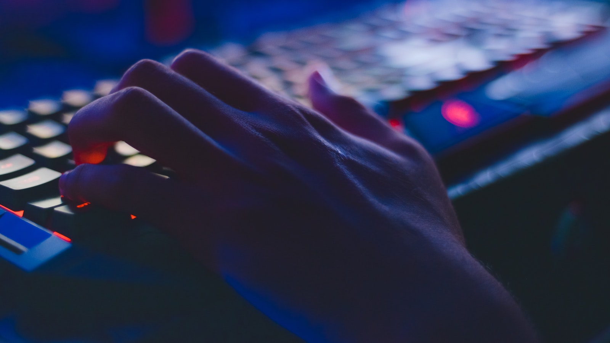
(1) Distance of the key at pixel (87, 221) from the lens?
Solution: ~0.179m
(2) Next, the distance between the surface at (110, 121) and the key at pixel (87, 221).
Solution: ~0.034m
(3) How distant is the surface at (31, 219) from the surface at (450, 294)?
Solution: ~0.128m
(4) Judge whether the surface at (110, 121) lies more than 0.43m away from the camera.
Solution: no
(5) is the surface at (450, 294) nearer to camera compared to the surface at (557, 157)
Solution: yes
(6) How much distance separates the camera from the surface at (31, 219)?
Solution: ~0.183m
